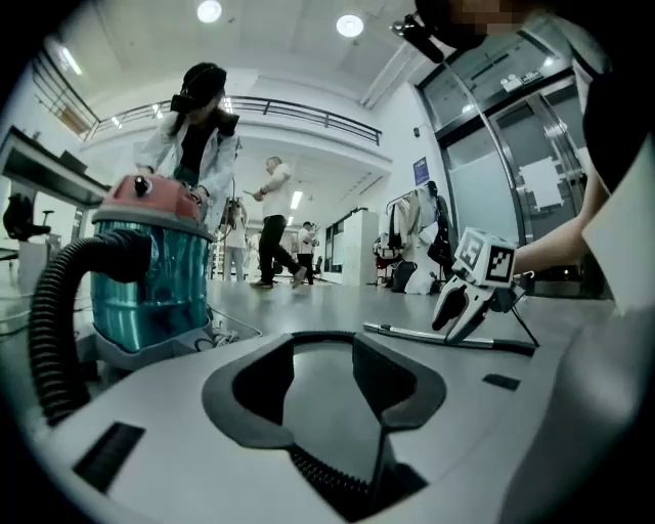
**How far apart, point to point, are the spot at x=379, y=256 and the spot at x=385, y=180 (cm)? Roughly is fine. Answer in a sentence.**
The straight-line distance between the spot at x=379, y=256 and the spot at x=385, y=180 is 177 cm.

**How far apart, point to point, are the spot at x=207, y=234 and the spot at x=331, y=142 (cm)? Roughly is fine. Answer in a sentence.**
The straight-line distance between the spot at x=207, y=234 and the spot at x=331, y=142 is 296 cm.

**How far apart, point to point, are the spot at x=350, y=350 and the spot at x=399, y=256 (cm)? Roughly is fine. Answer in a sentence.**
The straight-line distance between the spot at x=350, y=350 and the spot at x=399, y=256 is 238 cm.

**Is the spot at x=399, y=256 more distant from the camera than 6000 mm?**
no

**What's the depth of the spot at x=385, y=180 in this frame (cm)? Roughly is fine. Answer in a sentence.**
The range from the camera to the spot at x=385, y=180 is 303 cm.

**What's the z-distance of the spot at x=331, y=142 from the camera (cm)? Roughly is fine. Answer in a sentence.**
From the viewpoint of this photo, the spot at x=331, y=142 is 241 cm away.

